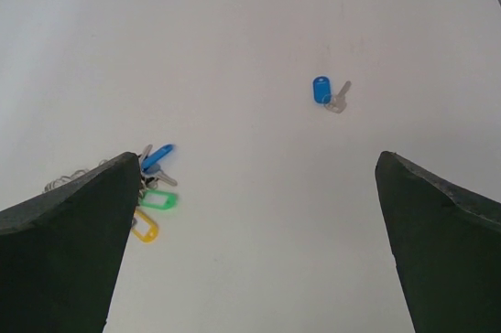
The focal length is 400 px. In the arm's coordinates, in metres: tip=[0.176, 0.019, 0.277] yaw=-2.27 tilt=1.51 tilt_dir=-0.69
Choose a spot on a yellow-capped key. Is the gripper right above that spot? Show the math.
Yellow-capped key: at (146, 228)
Spot straight below the gripper: (311, 297)
Gap right in the picture ≈ -0.183 m
Gap up in the picture ≈ 0.081 m
Picture right, in the arm's axes = (cos(yaw), sin(yaw)) = (cos(-2.27), sin(-2.27)) = (-0.644, -0.765)
Picture up, in the arm's axes = (-sin(yaw), cos(yaw)) = (0.765, -0.644)
Move = gap right × picture right + gap up × picture up = -0.183 × (-0.644, -0.765) + 0.081 × (0.765, -0.644) = (0.180, 0.088) m
Goal = tip + move = (0.176, 0.019) + (0.180, 0.088) = (0.356, 0.107) m
Length of the move = √(0.180² + 0.088²) = 0.200 m
Lined up (within 0.02 m)? 0.200 ≥ 0.02, so no
